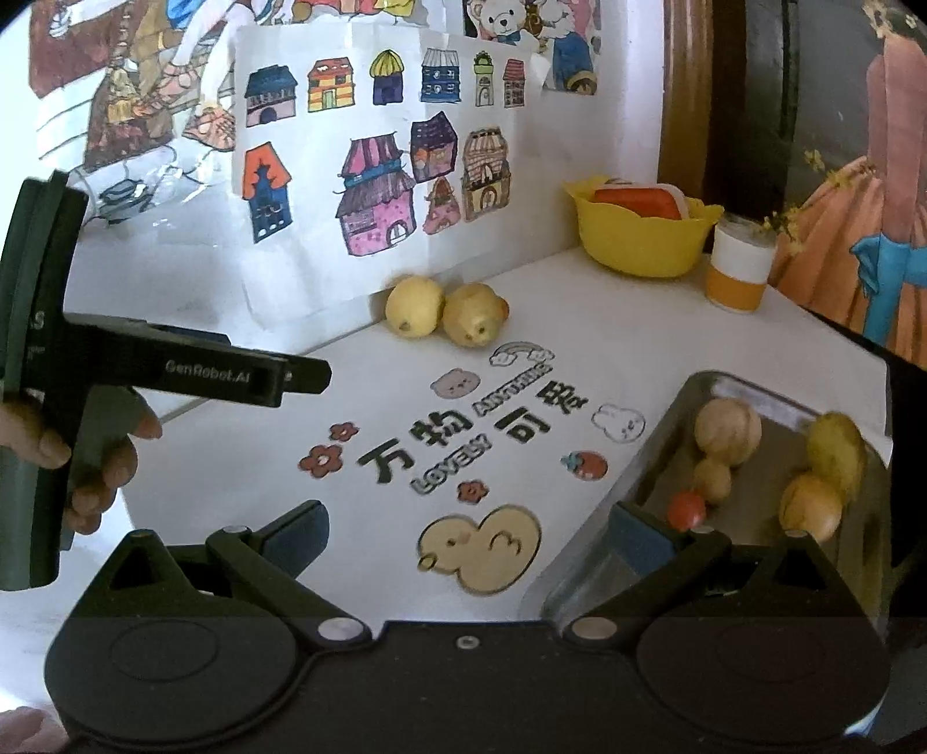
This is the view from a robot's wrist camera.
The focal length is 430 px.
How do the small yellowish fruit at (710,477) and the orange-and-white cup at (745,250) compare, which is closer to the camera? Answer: small yellowish fruit
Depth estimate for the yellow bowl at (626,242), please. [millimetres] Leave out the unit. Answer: 469
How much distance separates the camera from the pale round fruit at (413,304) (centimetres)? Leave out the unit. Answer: 38.2
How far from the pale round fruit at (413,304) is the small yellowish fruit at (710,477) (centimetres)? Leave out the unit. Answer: 28.1
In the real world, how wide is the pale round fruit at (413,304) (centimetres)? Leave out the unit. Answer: 5.1
